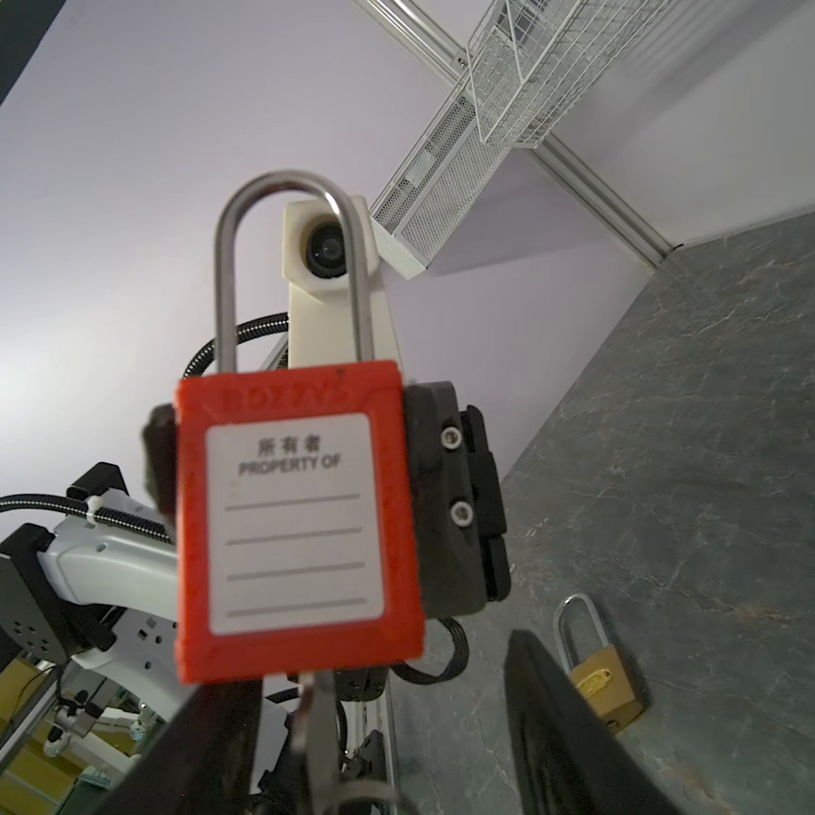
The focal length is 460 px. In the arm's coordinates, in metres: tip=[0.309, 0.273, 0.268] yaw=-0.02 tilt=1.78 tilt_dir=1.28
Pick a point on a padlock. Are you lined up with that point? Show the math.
Padlock: at (601, 678)
Where the gripper would land if it went straight down: below the picture
Offset right in the picture ≈ -0.034 m
Offset up in the picture ≈ 0.219 m
Picture right, in the arm's axes = (cos(yaw), sin(yaw)) = (cos(-0.02), sin(-0.02)) = (1.000, -0.020)
Picture up, in the arm's axes = (-sin(yaw), cos(yaw)) = (0.020, 1.000)
Move = offset right * picture right + offset up * picture up = -0.034 * (1.000, -0.020) + 0.219 * (0.020, 1.000) = (-0.030, 0.220) m
New position = tip + move = (0.309, 0.273) + (-0.030, 0.220) = (0.279, 0.493) m
Length of the move = sqrt((-0.030)^2 + 0.220^2) = 0.222 m
Lined up (within 0.02 m)? 0.222 >= 0.02, so no
